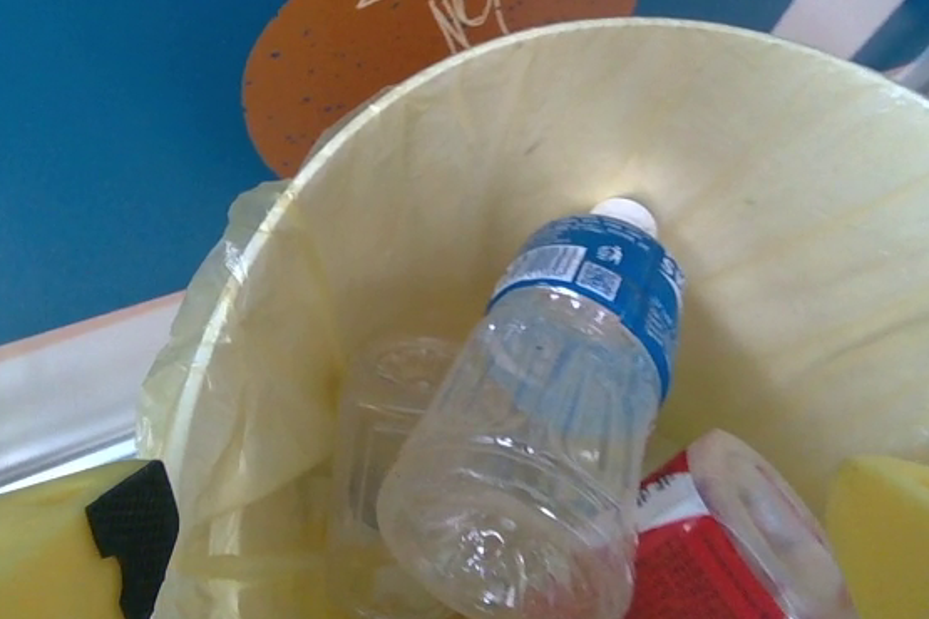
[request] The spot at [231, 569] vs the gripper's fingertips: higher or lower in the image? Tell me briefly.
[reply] The spot at [231, 569] is lower in the image.
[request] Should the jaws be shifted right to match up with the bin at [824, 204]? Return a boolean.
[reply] True
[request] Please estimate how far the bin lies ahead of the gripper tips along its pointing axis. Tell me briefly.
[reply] Around 15.3 centimetres forward.
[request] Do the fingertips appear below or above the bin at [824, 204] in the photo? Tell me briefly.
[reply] The fingertips appear below the bin at [824, 204] in the photo.
